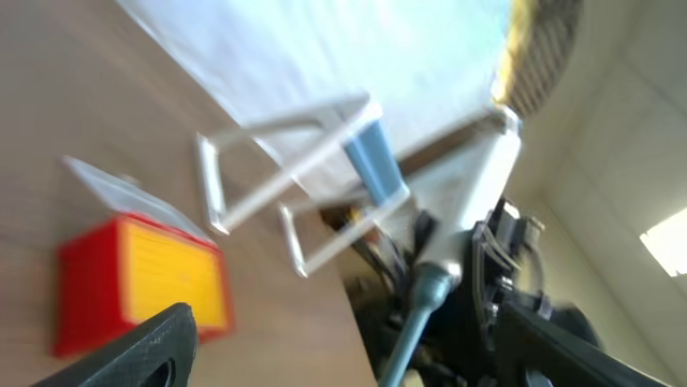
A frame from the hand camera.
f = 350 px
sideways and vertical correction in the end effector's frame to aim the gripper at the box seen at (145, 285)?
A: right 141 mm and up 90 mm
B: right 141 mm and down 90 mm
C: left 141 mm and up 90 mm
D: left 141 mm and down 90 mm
D: left 141 mm and down 90 mm
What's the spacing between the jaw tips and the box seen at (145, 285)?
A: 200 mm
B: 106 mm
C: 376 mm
A: 200 mm
